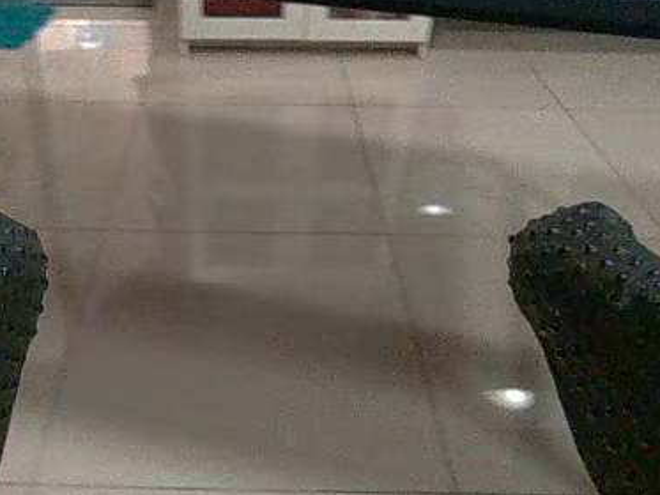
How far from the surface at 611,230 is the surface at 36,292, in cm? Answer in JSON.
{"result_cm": 7.5}
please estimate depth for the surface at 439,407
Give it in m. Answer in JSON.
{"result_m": 0.979}
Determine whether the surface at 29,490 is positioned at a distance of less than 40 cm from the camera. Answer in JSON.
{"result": false}
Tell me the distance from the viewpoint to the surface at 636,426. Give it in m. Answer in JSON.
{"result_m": 0.082}
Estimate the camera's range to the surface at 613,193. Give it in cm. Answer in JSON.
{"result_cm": 138.2}
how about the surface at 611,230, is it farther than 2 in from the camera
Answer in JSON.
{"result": true}
